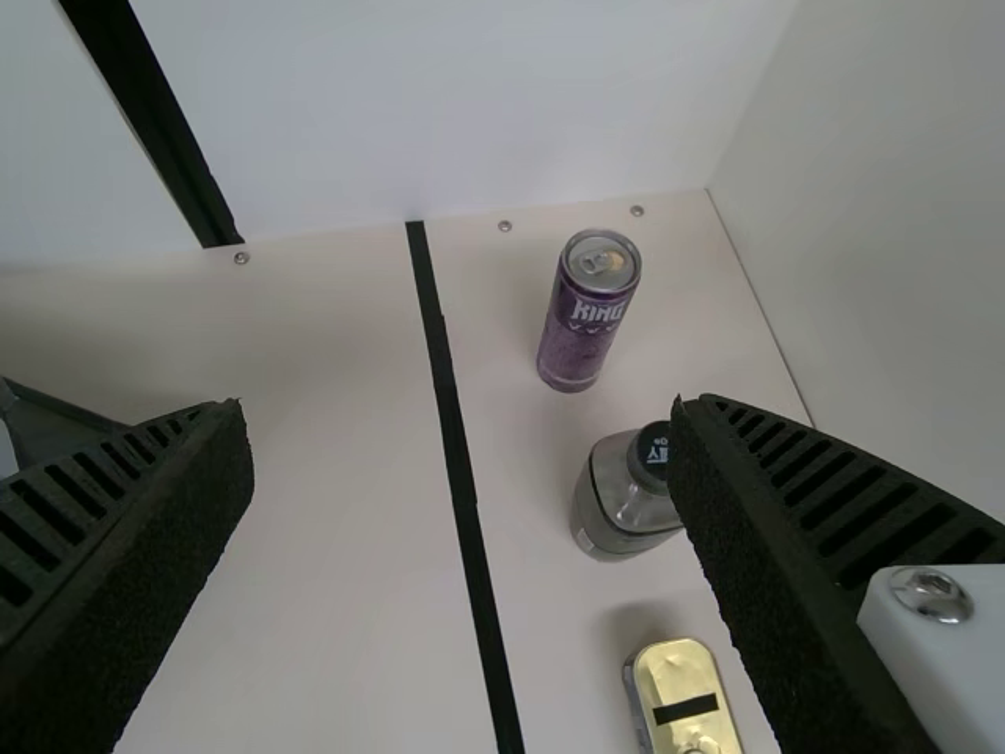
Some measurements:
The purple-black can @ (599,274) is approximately 0.050m in width.
